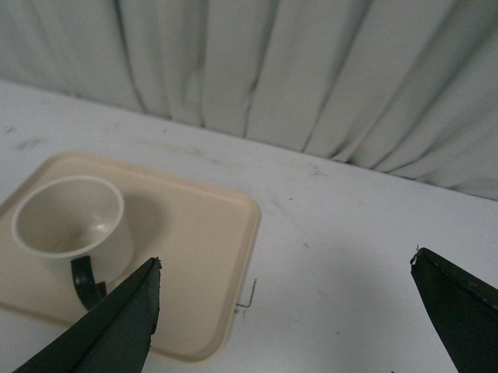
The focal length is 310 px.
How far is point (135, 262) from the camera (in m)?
0.364
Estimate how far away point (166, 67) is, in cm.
41.3
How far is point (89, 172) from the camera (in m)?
0.452
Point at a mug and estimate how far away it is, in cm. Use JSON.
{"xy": [70, 223], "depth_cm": 35.2}
